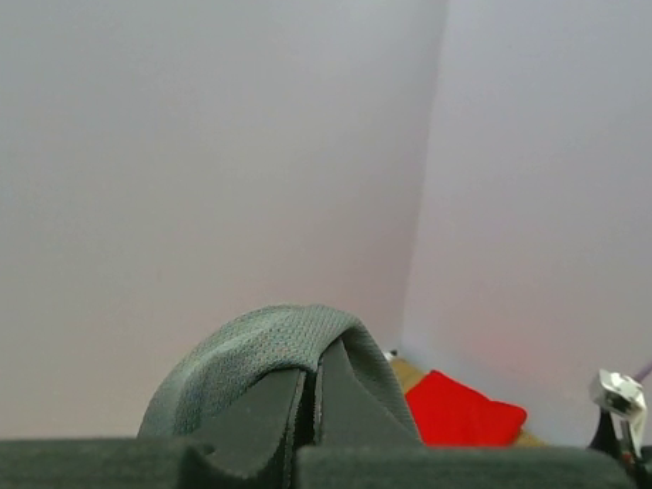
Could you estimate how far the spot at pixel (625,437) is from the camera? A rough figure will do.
The camera is 55cm from the spot at pixel (625,437).
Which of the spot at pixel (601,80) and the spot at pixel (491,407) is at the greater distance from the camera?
That's the spot at pixel (491,407).
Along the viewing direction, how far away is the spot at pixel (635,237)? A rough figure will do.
It's about 81cm away.
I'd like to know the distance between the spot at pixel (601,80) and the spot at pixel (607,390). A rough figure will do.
Close to 47cm.
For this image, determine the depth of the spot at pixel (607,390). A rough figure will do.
I'd estimate 55cm.
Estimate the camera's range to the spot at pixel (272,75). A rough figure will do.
That's 73cm.
